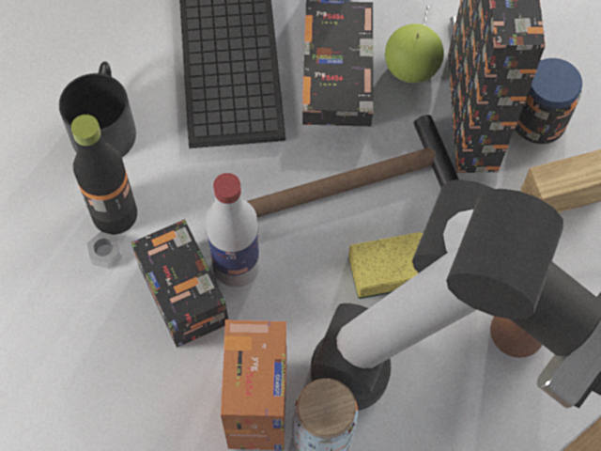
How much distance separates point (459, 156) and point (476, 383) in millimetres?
298

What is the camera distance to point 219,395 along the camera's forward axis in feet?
4.41

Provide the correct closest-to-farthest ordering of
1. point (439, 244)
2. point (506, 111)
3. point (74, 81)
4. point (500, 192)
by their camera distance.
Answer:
1. point (500, 192)
2. point (439, 244)
3. point (506, 111)
4. point (74, 81)

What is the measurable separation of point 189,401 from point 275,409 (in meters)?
0.20

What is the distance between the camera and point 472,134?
1.38 metres

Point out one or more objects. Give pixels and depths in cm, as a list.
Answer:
- bottle [102, 178]: 129.7 cm
- mug [101, 105]: 150.1 cm

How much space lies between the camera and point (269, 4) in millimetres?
1563

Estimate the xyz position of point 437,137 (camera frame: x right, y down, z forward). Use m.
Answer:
(0.181, -0.116, 1.464)

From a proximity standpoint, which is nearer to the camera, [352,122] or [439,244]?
[439,244]

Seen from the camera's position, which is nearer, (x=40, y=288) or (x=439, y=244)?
(x=439, y=244)

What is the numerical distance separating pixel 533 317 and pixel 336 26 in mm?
645

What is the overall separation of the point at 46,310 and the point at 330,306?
0.36 m

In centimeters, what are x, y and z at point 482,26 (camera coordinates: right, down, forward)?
(20.9, -22.8, 127.2)

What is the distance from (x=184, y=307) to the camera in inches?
51.49

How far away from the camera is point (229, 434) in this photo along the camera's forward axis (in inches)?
49.23

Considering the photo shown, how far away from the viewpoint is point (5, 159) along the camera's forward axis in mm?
1474

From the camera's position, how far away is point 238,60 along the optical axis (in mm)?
1522

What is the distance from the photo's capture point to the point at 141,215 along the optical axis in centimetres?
144.2
